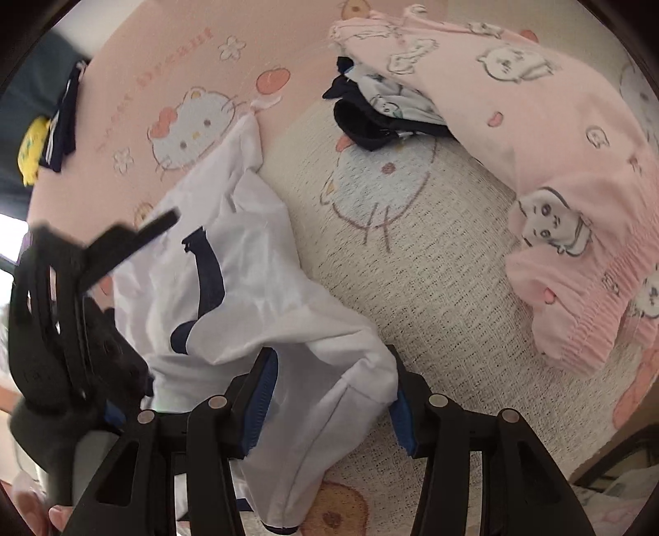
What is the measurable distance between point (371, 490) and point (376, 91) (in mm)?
280

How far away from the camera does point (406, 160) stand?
0.539ft

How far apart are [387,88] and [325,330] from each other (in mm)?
185

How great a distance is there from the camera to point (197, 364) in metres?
0.13

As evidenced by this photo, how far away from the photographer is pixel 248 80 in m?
0.34

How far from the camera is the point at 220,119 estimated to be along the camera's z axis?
0.36m

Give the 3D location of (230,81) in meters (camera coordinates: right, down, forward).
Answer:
(-0.180, -0.376, 0.332)

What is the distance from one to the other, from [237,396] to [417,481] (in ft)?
0.35

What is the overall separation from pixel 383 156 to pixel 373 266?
9.1 centimetres

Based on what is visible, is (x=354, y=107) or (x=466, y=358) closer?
(x=466, y=358)

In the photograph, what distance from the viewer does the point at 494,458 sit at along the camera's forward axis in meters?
0.05

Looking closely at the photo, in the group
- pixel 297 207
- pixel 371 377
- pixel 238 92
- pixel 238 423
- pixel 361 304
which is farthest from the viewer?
pixel 238 92

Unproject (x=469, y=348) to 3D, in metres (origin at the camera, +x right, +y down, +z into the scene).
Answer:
(0.072, 0.033, 0.111)

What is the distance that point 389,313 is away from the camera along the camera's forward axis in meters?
0.14

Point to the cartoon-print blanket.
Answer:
[412, 256]

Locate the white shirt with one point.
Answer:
[247,289]

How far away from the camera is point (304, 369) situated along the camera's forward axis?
0.412ft

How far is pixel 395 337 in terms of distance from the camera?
135 mm

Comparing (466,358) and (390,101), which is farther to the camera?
(390,101)
